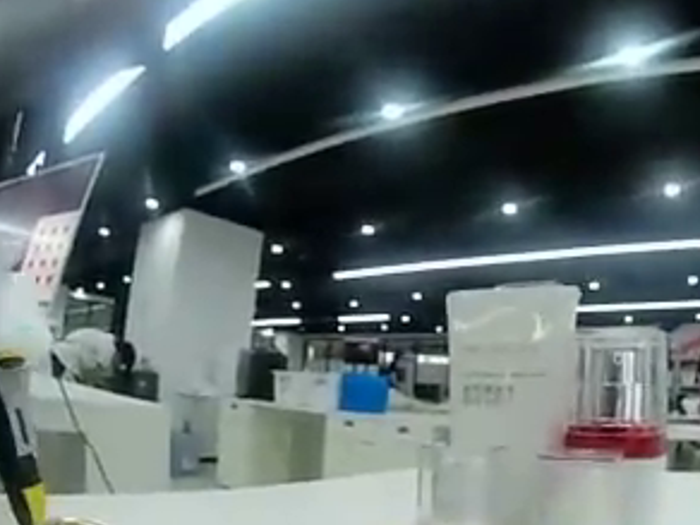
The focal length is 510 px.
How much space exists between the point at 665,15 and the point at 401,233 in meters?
3.344

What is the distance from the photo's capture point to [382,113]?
329.2 cm

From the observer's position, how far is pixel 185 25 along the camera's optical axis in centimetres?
240.5

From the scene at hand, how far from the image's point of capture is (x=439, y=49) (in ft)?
8.693

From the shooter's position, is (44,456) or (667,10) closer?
(44,456)

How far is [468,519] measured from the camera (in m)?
0.155

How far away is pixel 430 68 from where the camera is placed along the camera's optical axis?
9.266ft

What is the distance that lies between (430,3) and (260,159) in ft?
6.780

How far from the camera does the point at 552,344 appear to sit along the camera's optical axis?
0.614 feet

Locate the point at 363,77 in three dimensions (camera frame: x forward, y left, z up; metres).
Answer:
(3.024, -0.054, 1.154)

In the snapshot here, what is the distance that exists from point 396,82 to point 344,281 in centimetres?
241.8

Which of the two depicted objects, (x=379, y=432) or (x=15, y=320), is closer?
(x=15, y=320)

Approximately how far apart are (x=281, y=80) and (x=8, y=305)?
3.169 m

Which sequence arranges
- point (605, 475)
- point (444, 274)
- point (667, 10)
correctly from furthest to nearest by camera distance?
point (444, 274) > point (667, 10) > point (605, 475)

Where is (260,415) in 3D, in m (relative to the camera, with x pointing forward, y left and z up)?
(3.309, 0.632, -1.023)

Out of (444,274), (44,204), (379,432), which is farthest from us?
(444,274)

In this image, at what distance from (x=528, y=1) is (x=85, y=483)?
2.885 m

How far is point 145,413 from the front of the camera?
1.957 meters

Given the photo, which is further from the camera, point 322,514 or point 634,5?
point 634,5

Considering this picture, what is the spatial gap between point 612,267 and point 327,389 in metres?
3.049

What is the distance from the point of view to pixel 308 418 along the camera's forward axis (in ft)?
10.609

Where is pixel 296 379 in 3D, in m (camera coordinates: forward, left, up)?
(3.390, 0.379, -0.791)

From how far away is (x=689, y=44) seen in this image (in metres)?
1.988
